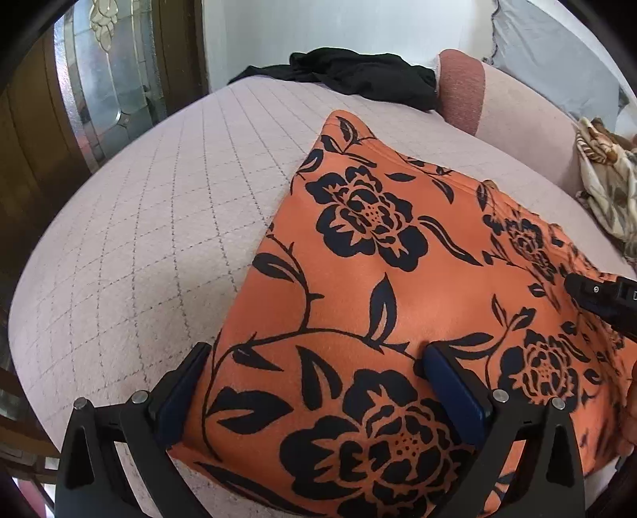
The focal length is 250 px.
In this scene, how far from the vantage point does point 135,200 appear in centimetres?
15.0

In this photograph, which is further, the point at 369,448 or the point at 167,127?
the point at 167,127

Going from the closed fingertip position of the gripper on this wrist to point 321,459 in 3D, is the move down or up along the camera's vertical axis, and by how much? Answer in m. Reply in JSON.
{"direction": "down", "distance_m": 0.034}

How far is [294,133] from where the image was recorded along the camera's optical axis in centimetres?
22.4

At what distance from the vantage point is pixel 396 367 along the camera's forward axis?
0.097 m

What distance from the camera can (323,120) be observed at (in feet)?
0.839

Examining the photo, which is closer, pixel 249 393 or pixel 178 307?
pixel 249 393

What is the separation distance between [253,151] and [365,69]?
36.0cm

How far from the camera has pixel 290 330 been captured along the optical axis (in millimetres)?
98

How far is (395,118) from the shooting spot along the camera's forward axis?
0.995ft

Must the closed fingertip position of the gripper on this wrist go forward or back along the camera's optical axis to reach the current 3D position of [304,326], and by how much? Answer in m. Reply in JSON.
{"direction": "back", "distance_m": 0.031}

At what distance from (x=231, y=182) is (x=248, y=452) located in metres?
0.167

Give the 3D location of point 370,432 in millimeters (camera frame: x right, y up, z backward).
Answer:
(21, -63, -80)

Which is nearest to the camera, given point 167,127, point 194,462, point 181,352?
point 194,462

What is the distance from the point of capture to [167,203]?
0.485 feet

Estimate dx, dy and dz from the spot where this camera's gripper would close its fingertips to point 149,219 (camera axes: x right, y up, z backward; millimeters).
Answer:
(-117, 72, -8)

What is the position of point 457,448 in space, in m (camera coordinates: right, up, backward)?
(0.062, -0.078, -0.073)

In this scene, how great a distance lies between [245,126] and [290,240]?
0.649 feet

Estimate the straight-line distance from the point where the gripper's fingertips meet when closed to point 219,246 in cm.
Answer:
7.4

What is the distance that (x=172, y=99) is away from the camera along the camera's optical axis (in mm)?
622

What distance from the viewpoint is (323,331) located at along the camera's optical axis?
0.099 meters

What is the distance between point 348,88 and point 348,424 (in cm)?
52.1

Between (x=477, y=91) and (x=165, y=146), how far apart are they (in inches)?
25.11

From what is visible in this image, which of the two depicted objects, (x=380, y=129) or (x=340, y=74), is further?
(x=340, y=74)

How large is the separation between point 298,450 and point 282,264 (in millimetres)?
82

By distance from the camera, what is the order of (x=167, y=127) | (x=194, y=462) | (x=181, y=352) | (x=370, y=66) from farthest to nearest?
(x=370, y=66)
(x=167, y=127)
(x=181, y=352)
(x=194, y=462)

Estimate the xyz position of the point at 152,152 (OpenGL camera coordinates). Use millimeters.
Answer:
(-182, 133, -200)
